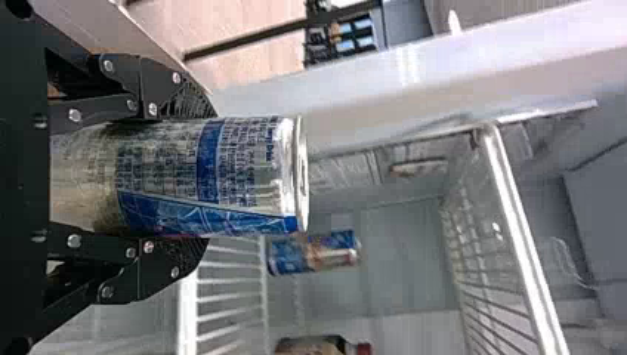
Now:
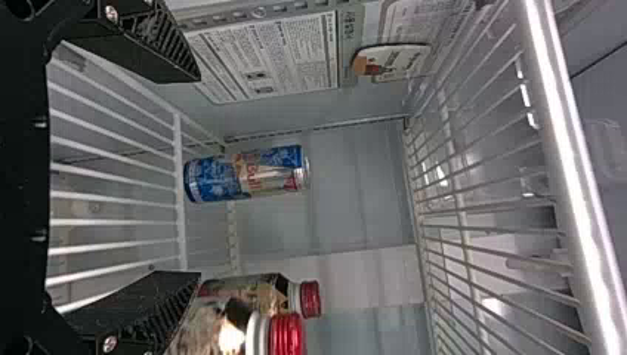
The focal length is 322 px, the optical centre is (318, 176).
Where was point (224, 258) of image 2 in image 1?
[292, 318]
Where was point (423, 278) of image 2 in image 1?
[467, 342]
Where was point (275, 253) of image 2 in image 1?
[335, 315]
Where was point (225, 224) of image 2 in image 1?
[293, 288]
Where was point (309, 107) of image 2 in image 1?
[359, 195]
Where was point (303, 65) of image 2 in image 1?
[353, 175]
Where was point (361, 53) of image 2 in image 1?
[395, 169]
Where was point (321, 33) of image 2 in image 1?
[364, 161]
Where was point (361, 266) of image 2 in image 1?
[410, 329]
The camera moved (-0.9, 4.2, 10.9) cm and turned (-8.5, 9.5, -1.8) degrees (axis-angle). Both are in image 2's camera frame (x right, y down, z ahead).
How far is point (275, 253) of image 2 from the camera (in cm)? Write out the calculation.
In image 1: (335, 315)
Lens distortion: small
Without the rotation = (335, 315) rotated by (8.5, -9.5, 1.8) degrees = (278, 262)
Shift in y = 262 − 253 = 9 px, too small to triangulate
Depth by eye ≈ 50.0 cm
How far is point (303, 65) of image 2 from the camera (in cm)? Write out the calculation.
In image 1: (353, 175)
Lens distortion: small
Without the rotation = (353, 175) rotated by (8.5, -9.5, 1.8) degrees = (300, 127)
Shift in y = 127 − 65 = 62 px
Pixels from centre = 127 − 176 = -49 px
Depth = (focal length × move down − pixels from centre × move ahead) / shift = (322 × 4.2 − (-49) × 10.9) / 62 = (1352.4 − (-534.1)) / 62 = 1886.5 / 62 = 30.4 cm
